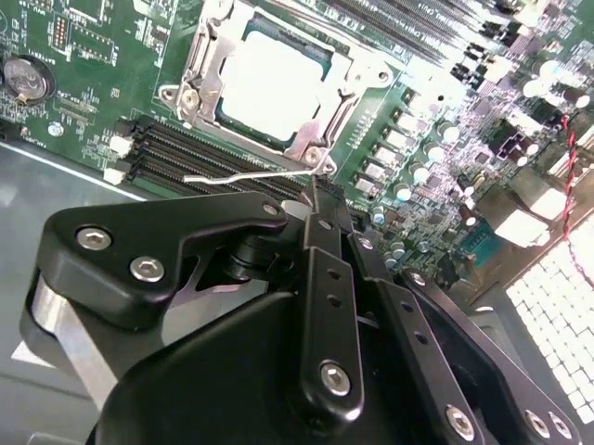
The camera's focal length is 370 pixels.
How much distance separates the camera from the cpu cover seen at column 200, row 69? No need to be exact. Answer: 7 in.
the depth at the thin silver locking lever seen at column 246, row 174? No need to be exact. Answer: 8 in.
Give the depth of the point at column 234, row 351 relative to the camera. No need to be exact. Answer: 3 in.
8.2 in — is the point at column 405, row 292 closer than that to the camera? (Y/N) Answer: Y.
